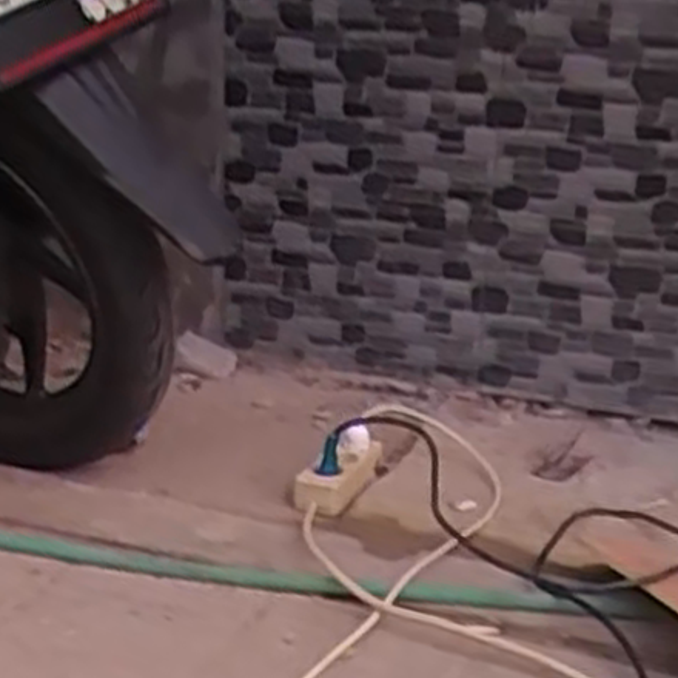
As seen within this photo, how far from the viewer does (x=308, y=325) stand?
1914mm

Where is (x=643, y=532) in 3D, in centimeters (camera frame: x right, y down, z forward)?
(36.3, 23.1, 139.2)

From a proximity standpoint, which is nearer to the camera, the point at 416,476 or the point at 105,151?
the point at 105,151

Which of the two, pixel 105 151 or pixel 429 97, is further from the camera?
pixel 429 97

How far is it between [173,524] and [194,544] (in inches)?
2.58

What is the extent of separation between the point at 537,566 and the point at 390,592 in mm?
169

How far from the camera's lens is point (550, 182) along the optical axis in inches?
68.20

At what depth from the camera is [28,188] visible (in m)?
1.286

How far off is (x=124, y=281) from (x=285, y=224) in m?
0.618

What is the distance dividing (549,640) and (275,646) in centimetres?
27.0

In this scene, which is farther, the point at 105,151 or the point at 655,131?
the point at 655,131

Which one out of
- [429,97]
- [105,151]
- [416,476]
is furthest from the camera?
[429,97]

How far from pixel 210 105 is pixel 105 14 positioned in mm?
650

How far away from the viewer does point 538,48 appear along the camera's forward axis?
170.5 cm

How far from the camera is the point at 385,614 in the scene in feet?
3.774

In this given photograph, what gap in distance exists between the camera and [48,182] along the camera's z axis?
1249 millimetres

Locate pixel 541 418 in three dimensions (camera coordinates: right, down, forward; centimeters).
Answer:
(30.8, 12.3, 180.0)

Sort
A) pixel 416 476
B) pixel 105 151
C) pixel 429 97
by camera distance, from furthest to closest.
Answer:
pixel 429 97 > pixel 416 476 > pixel 105 151

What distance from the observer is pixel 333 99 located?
181.2 cm

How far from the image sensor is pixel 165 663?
1.074m

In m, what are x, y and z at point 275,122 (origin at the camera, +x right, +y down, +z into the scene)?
(-0.095, -0.318, 1.846)

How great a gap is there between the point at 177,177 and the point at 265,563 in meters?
0.409

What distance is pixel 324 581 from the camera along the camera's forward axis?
1.208m
